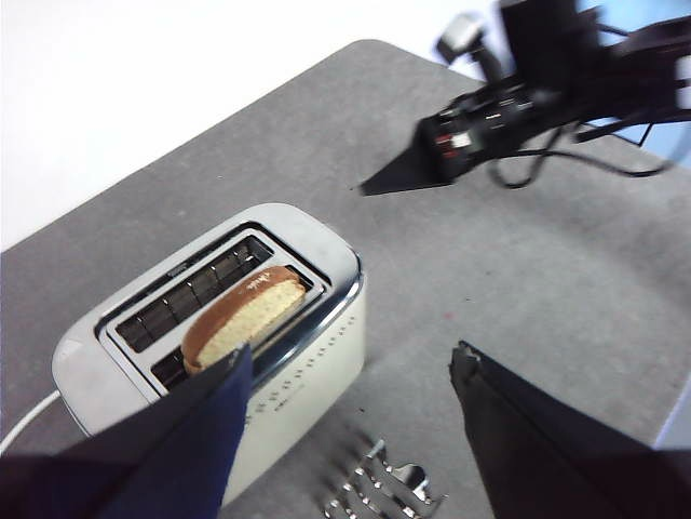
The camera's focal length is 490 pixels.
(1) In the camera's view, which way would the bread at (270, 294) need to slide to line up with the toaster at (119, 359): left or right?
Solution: Left.
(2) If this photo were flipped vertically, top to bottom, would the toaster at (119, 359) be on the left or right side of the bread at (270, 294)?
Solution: Left.
